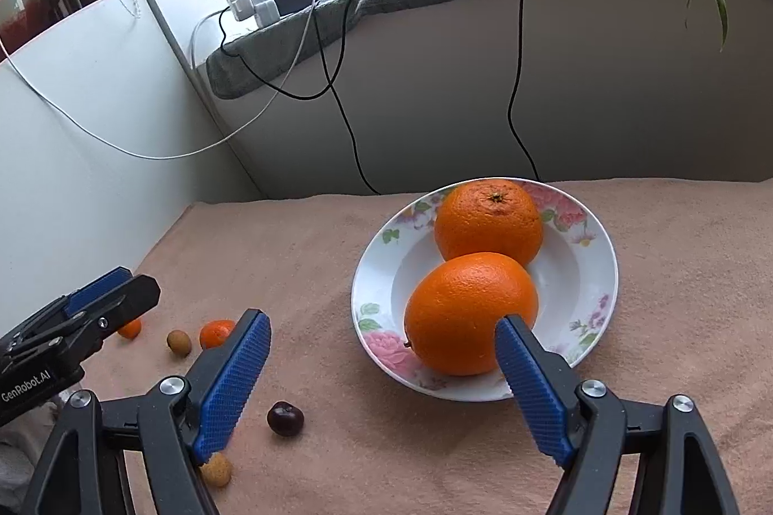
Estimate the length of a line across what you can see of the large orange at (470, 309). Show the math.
Real size ≈ 7.0 cm
Edges: (424, 362), (514, 260)
Size in the image = √((514 - 424)² + (362 - 260)²) = 136 px
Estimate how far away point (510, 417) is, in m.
0.167
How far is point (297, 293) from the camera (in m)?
0.301
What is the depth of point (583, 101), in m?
0.342
